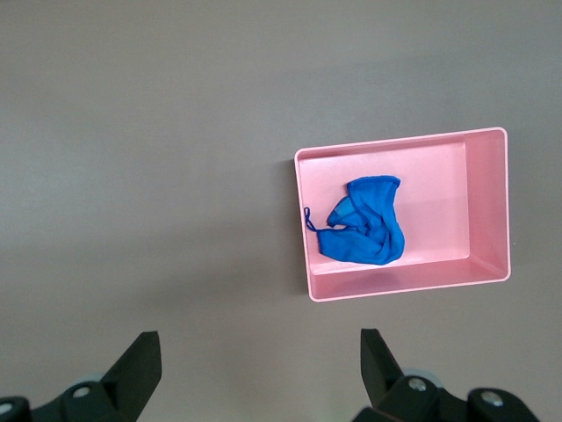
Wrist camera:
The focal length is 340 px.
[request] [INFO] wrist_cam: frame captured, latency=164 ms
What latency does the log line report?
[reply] The log line reports a latency of 164 ms.
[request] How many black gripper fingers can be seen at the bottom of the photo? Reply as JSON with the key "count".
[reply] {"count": 2}
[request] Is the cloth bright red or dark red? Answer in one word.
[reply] Blue
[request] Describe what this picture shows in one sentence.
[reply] A crumpled blue cloth lies in a pink rectangular bin on a plain grey surface, with two black gripper fingers at the bottom edge.
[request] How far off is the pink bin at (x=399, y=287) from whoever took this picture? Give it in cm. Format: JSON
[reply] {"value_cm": 55.3}
